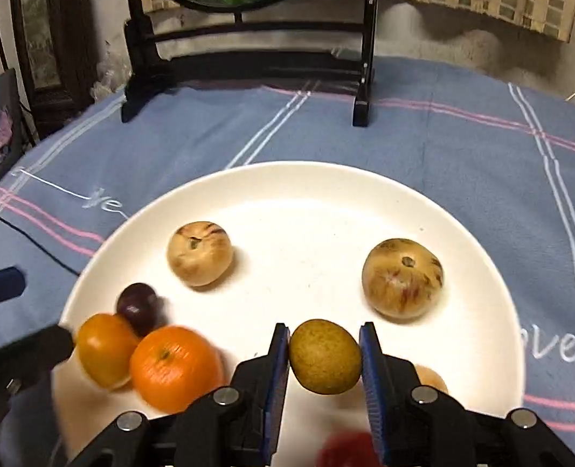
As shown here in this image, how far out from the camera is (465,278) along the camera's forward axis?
16.7 centimetres

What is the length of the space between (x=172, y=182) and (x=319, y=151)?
0.14m

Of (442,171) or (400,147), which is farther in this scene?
(400,147)

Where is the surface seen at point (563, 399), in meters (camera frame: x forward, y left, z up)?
(0.120, -0.153, -0.094)

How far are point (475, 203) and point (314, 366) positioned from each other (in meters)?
0.21

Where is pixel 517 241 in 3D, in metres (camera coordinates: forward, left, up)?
(0.204, -0.170, -0.004)

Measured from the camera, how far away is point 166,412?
0.13m

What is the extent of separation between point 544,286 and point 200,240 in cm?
22.8

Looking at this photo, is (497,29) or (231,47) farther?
(231,47)

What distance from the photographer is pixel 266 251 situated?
0.22m

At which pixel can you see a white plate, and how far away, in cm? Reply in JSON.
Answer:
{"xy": [310, 183], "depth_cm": 23.6}

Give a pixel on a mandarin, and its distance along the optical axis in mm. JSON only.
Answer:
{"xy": [175, 367], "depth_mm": 131}

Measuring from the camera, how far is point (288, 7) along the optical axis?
2.910ft

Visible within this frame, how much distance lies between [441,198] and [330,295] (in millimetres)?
131

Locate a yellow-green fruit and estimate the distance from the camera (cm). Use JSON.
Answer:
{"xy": [324, 356], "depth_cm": 10.3}

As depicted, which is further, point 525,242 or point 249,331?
point 525,242

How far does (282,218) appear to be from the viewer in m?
0.23

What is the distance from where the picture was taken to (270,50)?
0.40 m

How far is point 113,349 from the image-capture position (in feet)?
0.46

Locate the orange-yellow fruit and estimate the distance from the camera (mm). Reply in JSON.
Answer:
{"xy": [105, 349], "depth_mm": 138}

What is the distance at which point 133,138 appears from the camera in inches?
14.46

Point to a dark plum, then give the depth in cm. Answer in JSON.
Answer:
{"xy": [137, 303], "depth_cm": 17.2}
